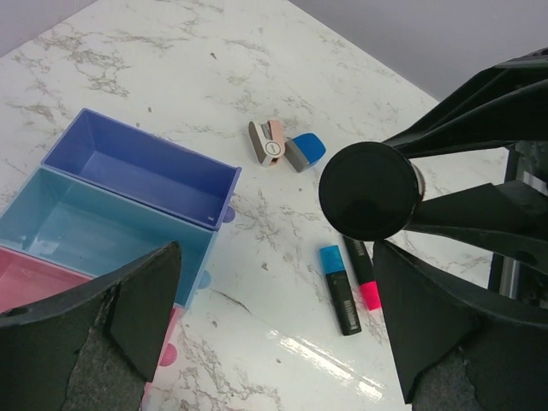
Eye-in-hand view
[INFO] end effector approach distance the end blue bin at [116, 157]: 211 millimetres
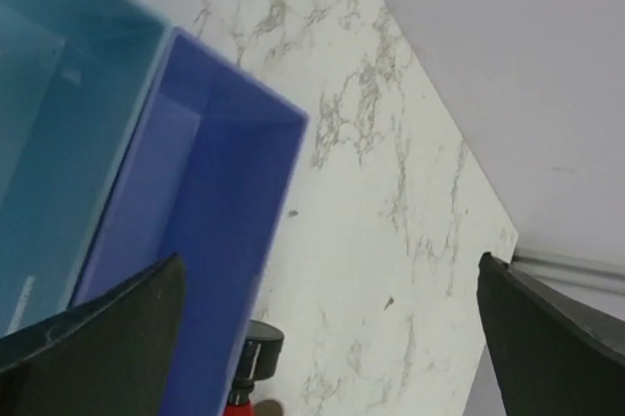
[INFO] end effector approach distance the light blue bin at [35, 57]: 88 millimetres
